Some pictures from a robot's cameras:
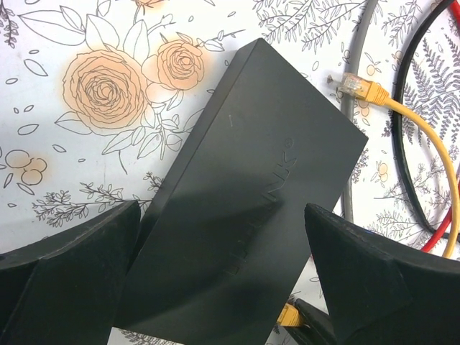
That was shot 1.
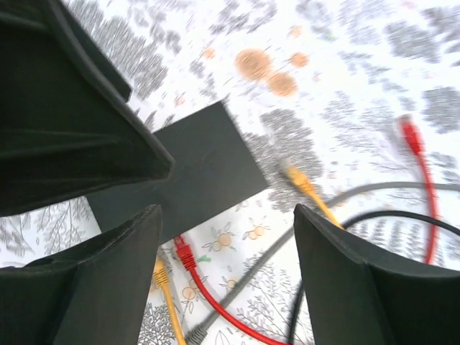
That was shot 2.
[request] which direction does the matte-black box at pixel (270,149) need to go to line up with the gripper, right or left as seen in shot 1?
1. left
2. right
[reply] 1. left
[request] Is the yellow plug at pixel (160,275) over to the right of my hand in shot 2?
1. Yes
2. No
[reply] 2. No
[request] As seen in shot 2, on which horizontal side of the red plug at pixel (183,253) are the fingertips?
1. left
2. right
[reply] 2. right
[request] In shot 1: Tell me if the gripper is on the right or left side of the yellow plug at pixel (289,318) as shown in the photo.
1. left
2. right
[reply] 1. left
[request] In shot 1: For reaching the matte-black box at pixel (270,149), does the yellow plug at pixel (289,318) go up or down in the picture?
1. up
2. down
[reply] 1. up
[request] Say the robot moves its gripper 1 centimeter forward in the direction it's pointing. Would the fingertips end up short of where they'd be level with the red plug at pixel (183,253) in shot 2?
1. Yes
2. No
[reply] 1. Yes
